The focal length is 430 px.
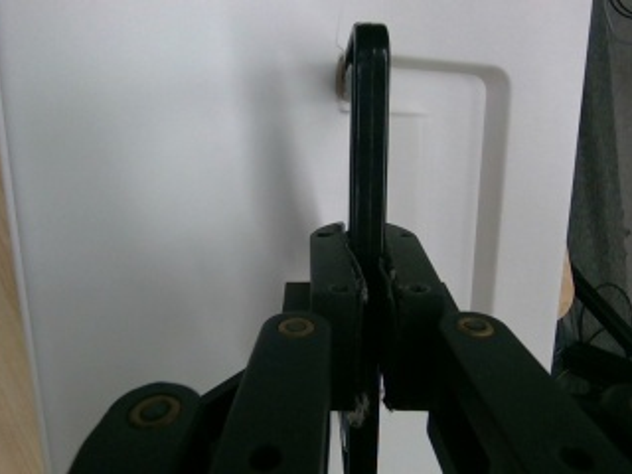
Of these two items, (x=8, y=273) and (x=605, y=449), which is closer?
(x=605, y=449)

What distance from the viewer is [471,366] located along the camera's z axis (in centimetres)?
6.3

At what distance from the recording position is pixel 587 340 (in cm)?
130.4

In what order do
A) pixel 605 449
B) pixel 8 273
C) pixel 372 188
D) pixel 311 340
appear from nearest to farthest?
pixel 605 449, pixel 311 340, pixel 372 188, pixel 8 273

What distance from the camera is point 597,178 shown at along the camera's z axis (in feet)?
4.057

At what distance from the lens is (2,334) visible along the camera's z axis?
0.251m

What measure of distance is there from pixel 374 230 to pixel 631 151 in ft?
5.030

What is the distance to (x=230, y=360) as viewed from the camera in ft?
0.621

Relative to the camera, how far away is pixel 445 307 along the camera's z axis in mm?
78

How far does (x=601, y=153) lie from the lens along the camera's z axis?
48.39 inches

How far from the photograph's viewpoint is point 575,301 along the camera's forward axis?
1.266 meters

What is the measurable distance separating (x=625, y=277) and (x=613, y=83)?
60.2 cm

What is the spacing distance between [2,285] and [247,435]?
0.261 metres

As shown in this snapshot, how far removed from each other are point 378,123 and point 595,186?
141.3 cm

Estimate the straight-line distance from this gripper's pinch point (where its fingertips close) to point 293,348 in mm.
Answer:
49

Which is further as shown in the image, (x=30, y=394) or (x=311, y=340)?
(x=30, y=394)

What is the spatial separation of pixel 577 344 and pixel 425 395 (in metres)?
1.454

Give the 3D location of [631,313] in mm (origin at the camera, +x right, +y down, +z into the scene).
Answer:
(1034, 250, 1375)

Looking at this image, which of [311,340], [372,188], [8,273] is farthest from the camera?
[8,273]

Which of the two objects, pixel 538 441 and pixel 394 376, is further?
pixel 394 376

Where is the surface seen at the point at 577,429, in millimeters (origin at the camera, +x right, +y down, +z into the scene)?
(31, 23, 50)

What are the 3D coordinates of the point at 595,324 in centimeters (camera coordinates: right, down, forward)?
(87.1, 27.4, 131.0)

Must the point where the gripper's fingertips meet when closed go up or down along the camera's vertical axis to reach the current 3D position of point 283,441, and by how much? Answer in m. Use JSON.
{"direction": "down", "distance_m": 0.017}

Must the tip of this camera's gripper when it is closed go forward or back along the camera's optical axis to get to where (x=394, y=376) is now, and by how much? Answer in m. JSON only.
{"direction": "back", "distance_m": 0.032}

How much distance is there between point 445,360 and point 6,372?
28.0 cm

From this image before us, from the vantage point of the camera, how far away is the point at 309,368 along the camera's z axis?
0.063 metres

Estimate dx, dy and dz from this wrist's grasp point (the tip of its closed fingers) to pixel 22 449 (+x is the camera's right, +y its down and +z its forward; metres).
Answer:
(-0.189, 0.123, 0.151)
